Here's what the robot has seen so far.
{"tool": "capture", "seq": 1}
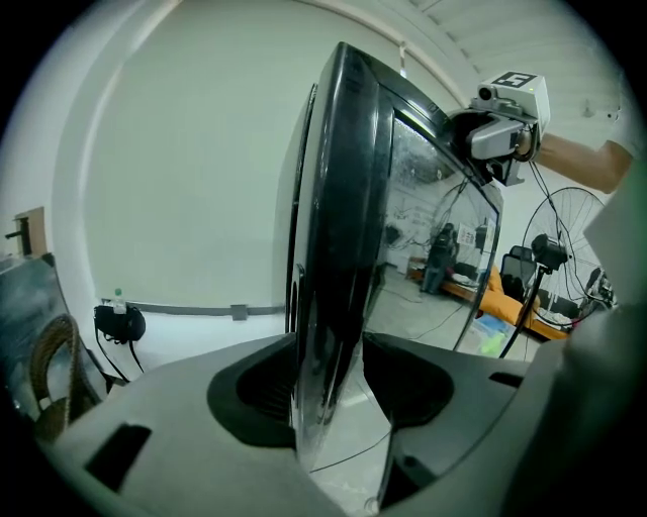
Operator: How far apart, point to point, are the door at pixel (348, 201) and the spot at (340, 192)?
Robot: It's about 0.6 centimeters.
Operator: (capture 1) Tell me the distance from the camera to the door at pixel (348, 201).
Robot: The depth is 7.1 centimeters.
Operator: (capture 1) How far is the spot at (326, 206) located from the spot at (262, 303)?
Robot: ~83.0 centimeters
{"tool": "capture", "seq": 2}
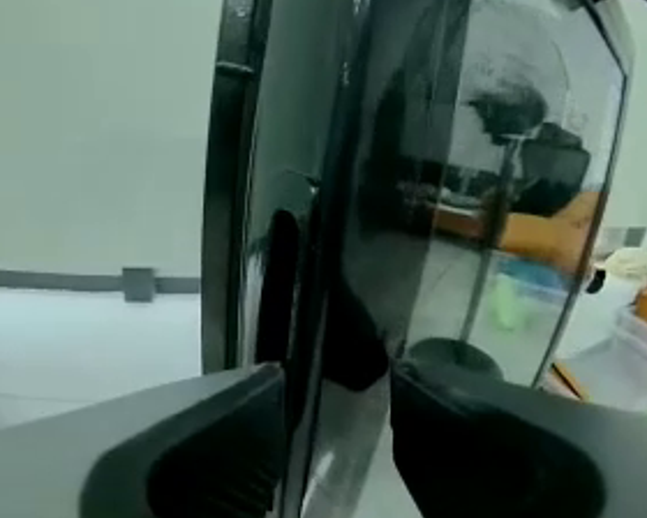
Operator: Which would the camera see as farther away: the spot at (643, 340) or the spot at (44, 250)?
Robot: the spot at (643, 340)
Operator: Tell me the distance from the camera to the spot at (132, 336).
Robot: That's 79.4 centimeters.
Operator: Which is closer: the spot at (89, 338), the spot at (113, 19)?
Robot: The spot at (113, 19), by the look of it.
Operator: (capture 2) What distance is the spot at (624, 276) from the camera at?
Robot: 145.6 centimeters.
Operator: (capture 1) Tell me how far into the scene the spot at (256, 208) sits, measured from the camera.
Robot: Somewhere near 60.6 centimeters.
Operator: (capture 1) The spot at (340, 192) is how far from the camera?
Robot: It's roughly 6.9 centimeters from the lens.
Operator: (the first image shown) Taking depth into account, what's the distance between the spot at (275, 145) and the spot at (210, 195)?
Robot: The distance is about 34.3 centimeters.
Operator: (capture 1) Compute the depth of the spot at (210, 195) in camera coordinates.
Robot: I'd say 51.4 centimeters.
